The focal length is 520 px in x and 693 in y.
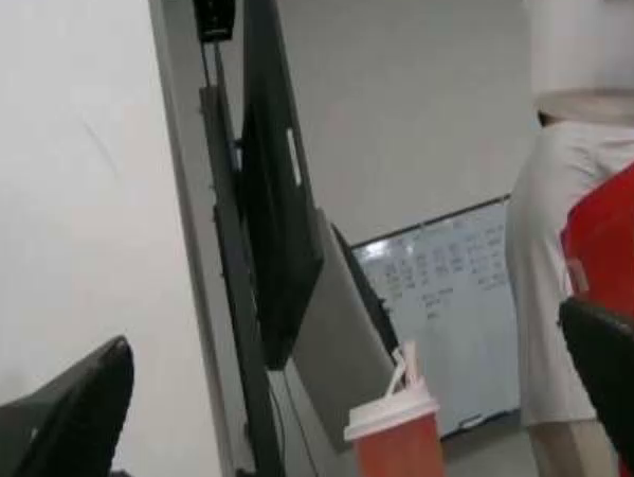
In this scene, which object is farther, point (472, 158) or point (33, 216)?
point (472, 158)

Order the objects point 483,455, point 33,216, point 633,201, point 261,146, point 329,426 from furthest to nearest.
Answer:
point 483,455, point 329,426, point 261,146, point 33,216, point 633,201

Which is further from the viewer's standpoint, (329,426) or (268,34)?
(329,426)

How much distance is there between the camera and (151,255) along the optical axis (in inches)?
34.10

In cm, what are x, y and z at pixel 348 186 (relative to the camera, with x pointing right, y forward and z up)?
(18.3, 299.2, 22.0)

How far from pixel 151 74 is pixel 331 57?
91.60 inches

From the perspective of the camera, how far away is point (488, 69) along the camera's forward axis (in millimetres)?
3217

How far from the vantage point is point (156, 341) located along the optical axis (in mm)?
844

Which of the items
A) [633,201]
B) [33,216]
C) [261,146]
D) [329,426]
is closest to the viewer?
[633,201]

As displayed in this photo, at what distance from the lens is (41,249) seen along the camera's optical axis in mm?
848

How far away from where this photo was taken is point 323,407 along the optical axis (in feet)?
6.844

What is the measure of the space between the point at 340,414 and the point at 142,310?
4.350ft

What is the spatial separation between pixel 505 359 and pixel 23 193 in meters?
2.536

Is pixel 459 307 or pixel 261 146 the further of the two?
pixel 459 307

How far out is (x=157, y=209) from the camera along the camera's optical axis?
88.0cm

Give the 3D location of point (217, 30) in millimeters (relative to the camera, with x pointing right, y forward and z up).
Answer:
(-269, 1414, 419)

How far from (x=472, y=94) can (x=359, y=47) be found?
0.714 m

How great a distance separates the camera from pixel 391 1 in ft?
10.646

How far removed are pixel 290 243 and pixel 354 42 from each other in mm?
2437

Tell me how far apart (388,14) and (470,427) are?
6.187ft

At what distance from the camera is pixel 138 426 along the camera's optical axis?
821mm

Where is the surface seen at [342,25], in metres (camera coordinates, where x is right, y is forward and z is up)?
(0.153, 3.182, 0.954)

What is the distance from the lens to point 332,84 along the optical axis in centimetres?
310.4
